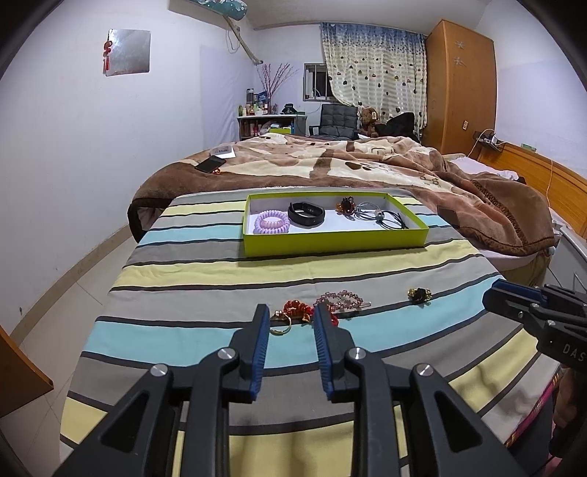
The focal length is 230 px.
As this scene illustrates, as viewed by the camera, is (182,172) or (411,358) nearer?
(411,358)

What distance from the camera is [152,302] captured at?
0.218 metres

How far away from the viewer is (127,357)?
15.5cm

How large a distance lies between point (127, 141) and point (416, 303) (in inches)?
67.69

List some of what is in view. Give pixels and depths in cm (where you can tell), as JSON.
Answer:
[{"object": "floor", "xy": [55, 312]}, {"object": "wardrobe", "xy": [459, 84]}, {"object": "lime-green tray", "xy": [330, 245], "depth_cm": 29.5}, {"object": "striped cloth", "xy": [220, 272], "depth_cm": 26.7}, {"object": "gold-black clip", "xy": [419, 294], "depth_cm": 22.4}, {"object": "brown blanket", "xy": [330, 161], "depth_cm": 96.7}]

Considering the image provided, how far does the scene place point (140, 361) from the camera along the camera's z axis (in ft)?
0.509

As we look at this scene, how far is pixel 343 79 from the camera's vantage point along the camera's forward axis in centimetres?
206.1

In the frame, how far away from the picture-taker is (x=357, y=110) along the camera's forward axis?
2167 mm

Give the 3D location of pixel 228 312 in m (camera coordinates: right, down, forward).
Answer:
(-0.063, 0.060, 0.217)

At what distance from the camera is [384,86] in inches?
76.92

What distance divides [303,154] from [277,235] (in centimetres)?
91.0

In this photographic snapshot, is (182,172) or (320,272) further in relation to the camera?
(182,172)

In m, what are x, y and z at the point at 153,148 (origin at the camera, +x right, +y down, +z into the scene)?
(-1.032, -0.787, 1.344)

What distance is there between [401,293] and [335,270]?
8.6cm

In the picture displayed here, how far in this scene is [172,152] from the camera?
154.3 centimetres

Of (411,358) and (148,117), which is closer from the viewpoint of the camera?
(411,358)

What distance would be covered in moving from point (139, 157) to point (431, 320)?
1.778 m

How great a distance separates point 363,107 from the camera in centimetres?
215.8
